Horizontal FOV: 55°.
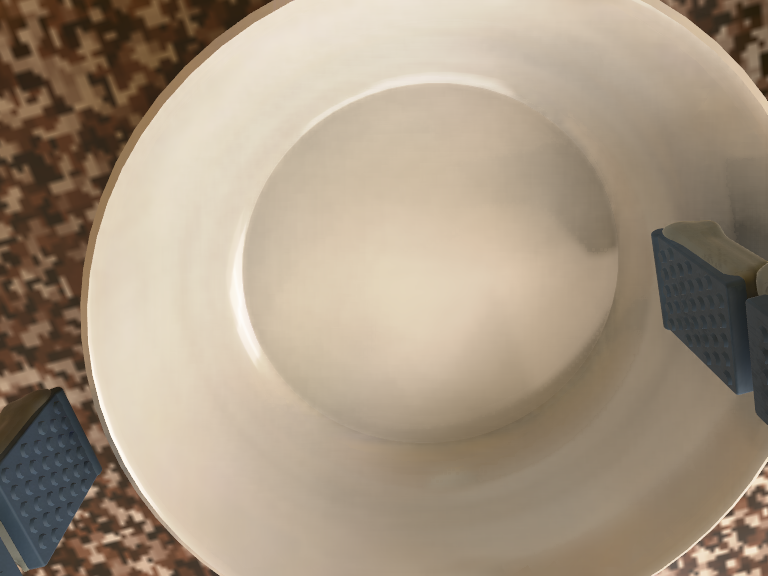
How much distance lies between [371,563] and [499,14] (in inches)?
5.21

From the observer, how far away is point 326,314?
0.197 metres

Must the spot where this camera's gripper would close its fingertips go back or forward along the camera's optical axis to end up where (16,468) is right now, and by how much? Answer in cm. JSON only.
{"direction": "back", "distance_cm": 2.4}

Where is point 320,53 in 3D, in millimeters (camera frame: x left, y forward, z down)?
(13, 155, -49)

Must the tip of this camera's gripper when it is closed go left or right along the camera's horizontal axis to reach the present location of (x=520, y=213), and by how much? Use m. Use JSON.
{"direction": "right", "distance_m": 0.040}

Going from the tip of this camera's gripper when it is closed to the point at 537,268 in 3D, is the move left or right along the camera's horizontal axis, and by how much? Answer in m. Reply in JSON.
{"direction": "right", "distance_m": 0.046}

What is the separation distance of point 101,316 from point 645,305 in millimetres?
133

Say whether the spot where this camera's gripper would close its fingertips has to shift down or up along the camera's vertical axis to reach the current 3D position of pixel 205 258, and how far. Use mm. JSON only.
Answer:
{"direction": "up", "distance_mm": 23}

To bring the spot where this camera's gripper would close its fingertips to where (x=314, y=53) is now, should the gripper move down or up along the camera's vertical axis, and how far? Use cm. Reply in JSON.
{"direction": "up", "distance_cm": 6.4}

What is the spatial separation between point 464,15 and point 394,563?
0.431ft

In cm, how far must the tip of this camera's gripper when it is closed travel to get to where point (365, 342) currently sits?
2.9

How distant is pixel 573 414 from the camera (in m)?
0.204

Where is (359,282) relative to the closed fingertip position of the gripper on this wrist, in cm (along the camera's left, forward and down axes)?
(0.2, 2.3, -1.7)

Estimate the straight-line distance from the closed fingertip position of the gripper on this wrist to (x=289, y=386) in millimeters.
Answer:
41

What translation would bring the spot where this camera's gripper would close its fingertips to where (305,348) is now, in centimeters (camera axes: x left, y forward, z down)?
(1.6, 2.9, 0.1)

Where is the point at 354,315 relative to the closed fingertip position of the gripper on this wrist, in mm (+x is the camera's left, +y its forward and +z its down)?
(3, 26, -8)

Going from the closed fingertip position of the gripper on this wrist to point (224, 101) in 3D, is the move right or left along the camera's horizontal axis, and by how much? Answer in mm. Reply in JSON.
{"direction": "left", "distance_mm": 27}

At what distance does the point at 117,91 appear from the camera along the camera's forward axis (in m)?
0.183

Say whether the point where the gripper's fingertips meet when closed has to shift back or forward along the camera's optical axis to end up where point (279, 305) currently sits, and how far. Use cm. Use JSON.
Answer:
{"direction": "forward", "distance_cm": 2.5}

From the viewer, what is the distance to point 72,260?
19.7 centimetres
